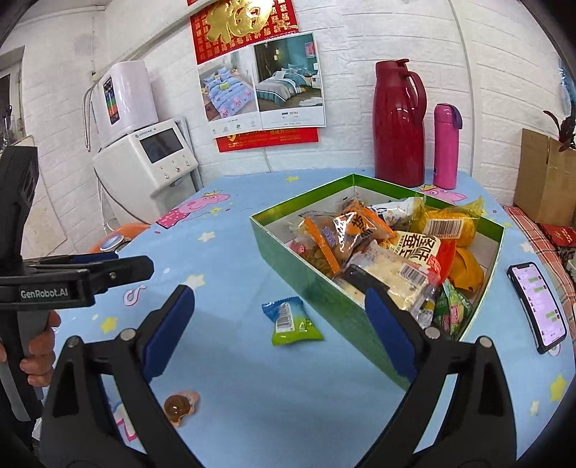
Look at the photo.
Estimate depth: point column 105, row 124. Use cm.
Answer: Somewhere near 58.9 cm.
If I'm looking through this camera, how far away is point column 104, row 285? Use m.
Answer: Point column 104, row 285 sits about 0.105 m away.
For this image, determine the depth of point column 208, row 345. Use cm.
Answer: I'd estimate 20.9 cm.
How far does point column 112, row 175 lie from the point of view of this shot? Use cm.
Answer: Roughly 68.2 cm.
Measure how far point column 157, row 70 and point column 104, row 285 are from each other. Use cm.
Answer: ~93.0 cm
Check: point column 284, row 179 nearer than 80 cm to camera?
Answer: Yes.
